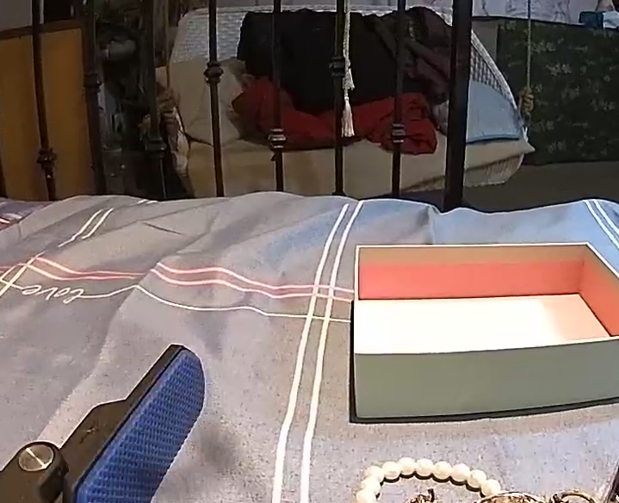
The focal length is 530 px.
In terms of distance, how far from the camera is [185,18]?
1734 millimetres

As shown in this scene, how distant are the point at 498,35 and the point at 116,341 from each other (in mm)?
2343

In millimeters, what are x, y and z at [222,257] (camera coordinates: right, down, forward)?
(-78, 7, 471)

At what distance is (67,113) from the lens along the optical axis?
0.878m

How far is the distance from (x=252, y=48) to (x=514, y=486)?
1617mm

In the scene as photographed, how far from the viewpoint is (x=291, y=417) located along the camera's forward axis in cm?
30.1

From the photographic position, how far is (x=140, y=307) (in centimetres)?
40.7

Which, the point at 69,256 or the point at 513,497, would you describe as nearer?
the point at 513,497

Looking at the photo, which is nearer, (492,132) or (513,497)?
(513,497)

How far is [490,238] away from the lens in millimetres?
524

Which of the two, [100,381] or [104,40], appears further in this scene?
[104,40]

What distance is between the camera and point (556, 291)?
0.417 metres

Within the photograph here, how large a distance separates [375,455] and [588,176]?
244.6 centimetres

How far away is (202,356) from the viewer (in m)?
0.354

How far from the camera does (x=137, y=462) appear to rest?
0.286ft

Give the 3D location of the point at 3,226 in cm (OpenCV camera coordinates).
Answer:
(-38.8, -1.9, 58.5)

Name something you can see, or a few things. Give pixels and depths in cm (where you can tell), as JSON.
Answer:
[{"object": "open pale box", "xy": [489, 372], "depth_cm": 28.4}, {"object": "white pearl bracelet", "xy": [411, 501]}]

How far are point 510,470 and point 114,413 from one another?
8.90 inches
